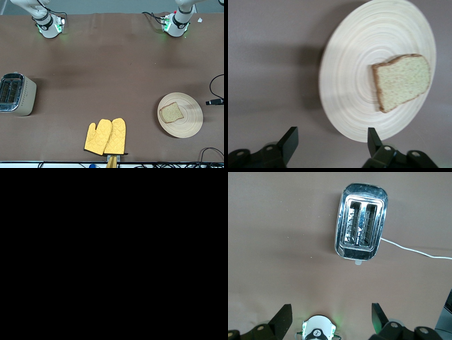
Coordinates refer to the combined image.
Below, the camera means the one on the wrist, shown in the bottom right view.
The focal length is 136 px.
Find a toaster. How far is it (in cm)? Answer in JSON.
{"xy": [361, 221], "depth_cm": 43.7}
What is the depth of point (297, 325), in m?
0.77
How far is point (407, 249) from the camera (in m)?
0.65
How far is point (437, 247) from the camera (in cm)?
64.8
